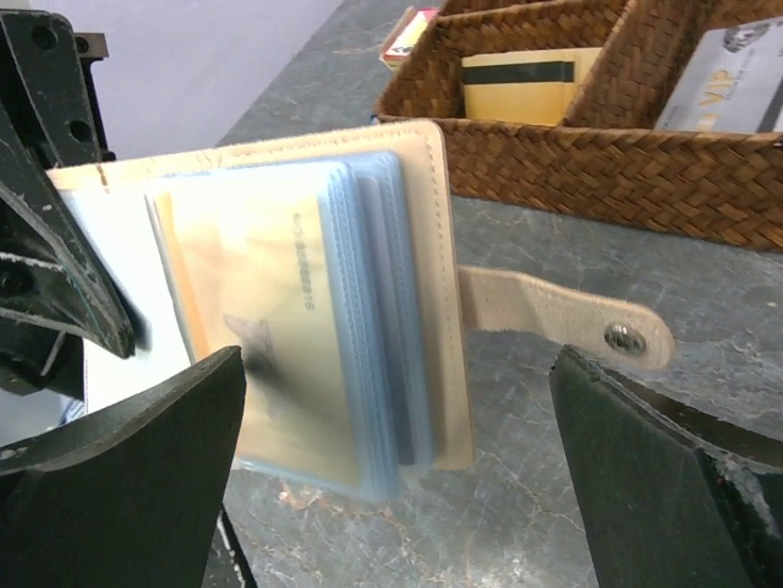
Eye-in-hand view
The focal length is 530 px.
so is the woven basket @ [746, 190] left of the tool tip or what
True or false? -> false
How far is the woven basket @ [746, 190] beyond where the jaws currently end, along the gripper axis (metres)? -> 0.097 metres
